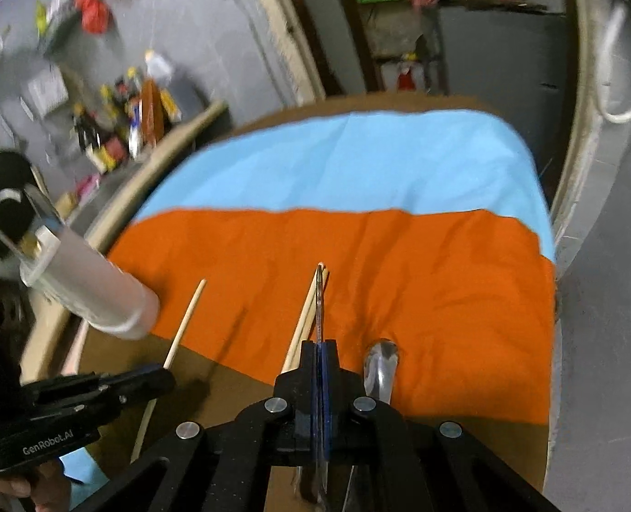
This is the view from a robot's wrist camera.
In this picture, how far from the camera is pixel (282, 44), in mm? 512 mm
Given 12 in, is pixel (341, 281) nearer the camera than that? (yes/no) Yes
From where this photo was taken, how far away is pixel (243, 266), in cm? 24.1 cm
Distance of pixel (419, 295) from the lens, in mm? 180 mm
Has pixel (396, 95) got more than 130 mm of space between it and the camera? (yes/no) Yes
